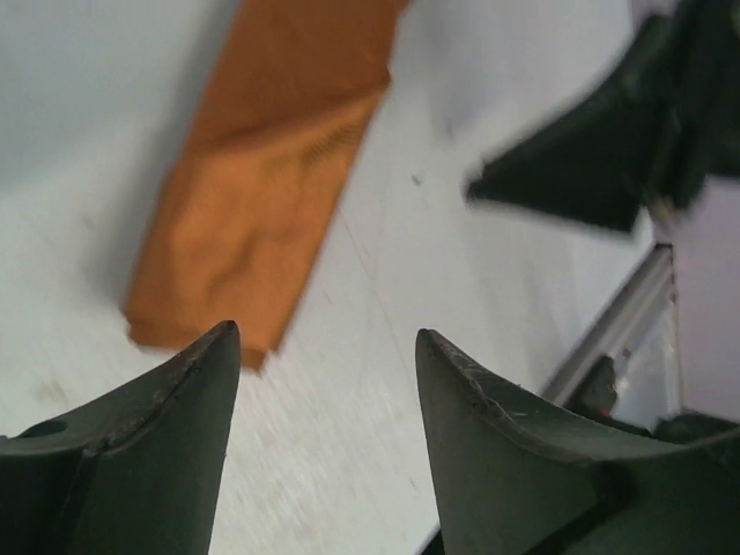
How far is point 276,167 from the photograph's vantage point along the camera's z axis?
226 millimetres

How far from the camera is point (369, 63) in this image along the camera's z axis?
262 millimetres

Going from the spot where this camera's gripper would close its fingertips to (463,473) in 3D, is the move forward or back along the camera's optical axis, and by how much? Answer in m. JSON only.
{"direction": "back", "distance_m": 0.052}

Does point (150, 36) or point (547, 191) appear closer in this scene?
point (150, 36)

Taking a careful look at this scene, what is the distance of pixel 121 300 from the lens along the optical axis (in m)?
0.207

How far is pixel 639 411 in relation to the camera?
2.150 ft

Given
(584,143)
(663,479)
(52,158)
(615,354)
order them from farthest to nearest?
(615,354) → (584,143) → (52,158) → (663,479)

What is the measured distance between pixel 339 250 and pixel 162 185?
10.9cm

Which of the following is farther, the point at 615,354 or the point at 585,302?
the point at 615,354

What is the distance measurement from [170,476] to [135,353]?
0.149 metres

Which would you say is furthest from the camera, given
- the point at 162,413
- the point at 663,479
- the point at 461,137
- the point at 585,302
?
the point at 585,302

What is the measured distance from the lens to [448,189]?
35.2cm

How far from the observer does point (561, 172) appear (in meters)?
0.235

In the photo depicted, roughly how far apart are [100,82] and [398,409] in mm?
260

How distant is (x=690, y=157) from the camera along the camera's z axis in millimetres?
220

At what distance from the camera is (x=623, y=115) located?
0.719 feet

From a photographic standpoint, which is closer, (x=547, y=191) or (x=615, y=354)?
(x=547, y=191)

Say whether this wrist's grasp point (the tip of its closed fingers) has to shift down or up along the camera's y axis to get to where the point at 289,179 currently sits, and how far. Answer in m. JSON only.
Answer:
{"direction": "up", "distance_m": 0.064}

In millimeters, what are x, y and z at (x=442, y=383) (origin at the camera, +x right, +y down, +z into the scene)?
(16, 24, 114)

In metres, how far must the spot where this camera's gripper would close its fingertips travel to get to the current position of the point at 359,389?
0.172

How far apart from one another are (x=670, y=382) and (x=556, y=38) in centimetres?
53.0

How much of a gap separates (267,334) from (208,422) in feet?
0.391

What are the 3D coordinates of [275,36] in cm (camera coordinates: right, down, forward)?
(-4.4, -11.2, 22.8)

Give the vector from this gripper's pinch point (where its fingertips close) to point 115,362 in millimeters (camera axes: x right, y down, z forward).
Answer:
(-98, 19, 59)

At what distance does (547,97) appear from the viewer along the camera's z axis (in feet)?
1.405

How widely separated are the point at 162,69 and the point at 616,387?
1.840 ft

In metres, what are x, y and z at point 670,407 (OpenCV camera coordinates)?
(0.427, 0.186, 0.740)
